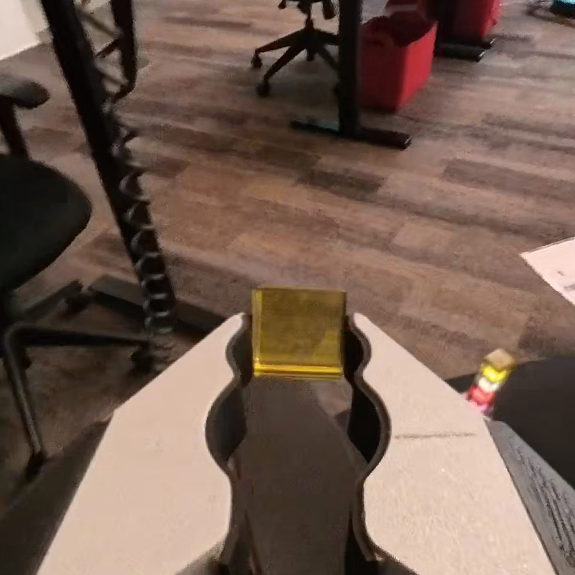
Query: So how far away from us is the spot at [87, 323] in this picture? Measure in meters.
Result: I'd say 1.61 m.
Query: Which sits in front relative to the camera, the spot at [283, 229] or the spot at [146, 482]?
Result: Pretty sure it's the spot at [146, 482].
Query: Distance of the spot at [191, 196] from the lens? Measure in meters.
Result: 2.14 m.
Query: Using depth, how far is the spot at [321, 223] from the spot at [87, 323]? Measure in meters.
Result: Around 0.87 m, point to point.
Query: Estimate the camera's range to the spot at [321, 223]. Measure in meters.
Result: The camera is 1.92 m from the spot at [321, 223].
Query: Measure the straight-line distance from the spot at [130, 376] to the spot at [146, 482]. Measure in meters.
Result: It comes to 1.43 m.
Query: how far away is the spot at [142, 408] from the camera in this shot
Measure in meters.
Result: Close to 0.10 m.
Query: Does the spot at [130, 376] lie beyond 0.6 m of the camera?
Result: yes
